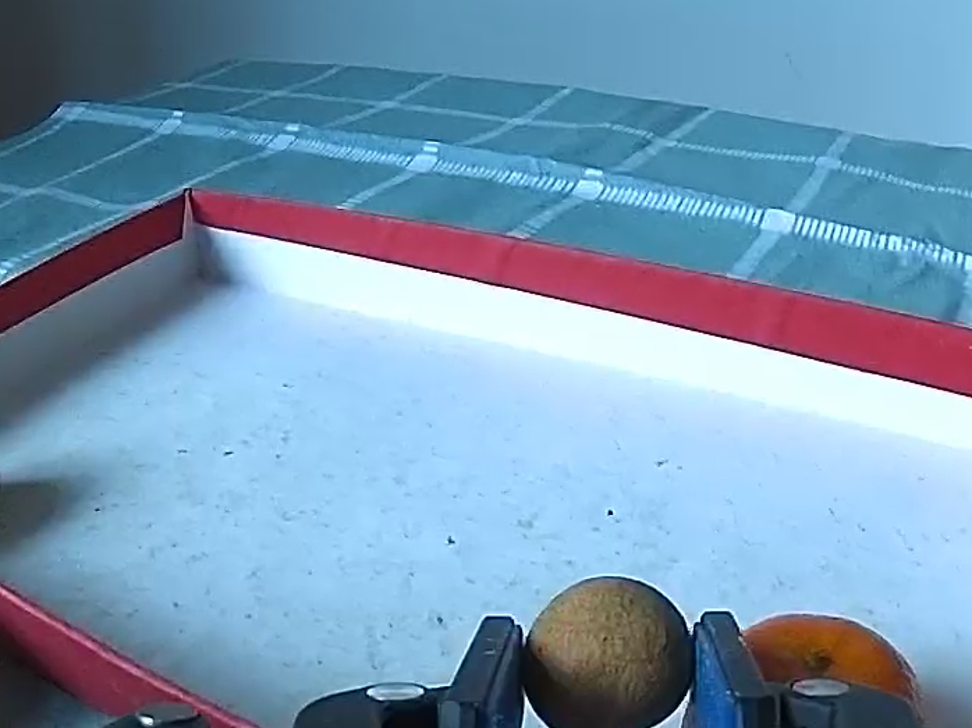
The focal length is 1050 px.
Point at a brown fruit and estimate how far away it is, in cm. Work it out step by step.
Pixel: (612, 645)
Edge pixels: (545, 722), (667, 600)
Apparent span = √((667 − 545)² + (722 − 600)²) = 173 px
True span ≈ 2.3 cm
Depth = focal length × true span ÷ apparent span = 1050 × 2.3 ÷ 173 = 14.0 cm
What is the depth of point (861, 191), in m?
0.496
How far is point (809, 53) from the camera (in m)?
0.803
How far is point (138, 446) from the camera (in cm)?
27.8
